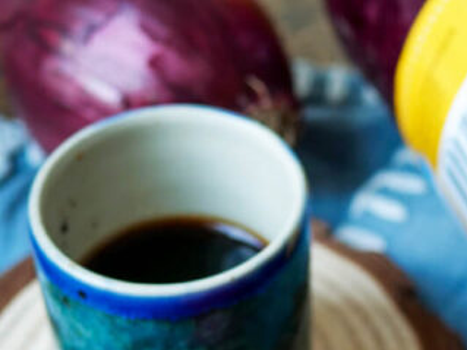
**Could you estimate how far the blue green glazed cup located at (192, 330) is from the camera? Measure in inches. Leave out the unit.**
16.8

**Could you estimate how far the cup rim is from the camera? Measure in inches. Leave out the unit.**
16.5

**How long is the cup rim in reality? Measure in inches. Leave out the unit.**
2.2

